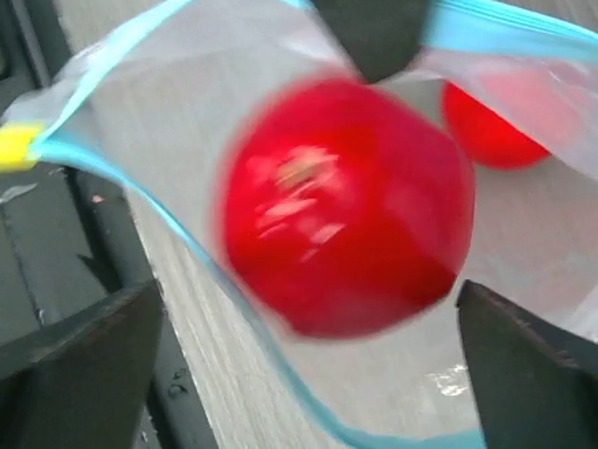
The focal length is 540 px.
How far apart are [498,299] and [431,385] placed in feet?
0.79

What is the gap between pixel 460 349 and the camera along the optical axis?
0.34 metres

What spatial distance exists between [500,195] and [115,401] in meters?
0.28

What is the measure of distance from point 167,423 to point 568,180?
0.33 meters

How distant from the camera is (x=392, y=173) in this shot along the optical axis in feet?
0.41

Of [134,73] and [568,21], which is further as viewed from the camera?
[134,73]

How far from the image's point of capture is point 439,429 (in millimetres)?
345

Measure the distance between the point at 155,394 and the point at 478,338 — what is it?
0.32 m

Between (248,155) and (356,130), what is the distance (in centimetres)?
2.9

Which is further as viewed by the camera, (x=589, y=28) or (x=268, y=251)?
(x=589, y=28)

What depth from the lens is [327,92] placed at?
0.456ft

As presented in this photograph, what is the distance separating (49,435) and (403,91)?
0.31 meters

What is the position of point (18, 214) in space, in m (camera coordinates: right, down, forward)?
(-0.216, -0.008, 0.417)

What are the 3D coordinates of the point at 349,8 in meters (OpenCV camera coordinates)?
(0.010, -0.043, 0.107)

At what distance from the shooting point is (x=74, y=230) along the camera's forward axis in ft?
1.34

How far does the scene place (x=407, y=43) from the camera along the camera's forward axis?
0.11m

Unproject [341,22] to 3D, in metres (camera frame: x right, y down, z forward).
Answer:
(0.009, -0.041, 0.109)

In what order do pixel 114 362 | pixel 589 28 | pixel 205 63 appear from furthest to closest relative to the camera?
pixel 205 63, pixel 589 28, pixel 114 362

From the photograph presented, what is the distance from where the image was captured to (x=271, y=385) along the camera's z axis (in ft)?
1.22

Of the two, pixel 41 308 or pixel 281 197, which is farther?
pixel 41 308

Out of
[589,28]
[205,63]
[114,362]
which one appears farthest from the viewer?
[205,63]

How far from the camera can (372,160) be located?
12.6 centimetres

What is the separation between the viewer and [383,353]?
354mm
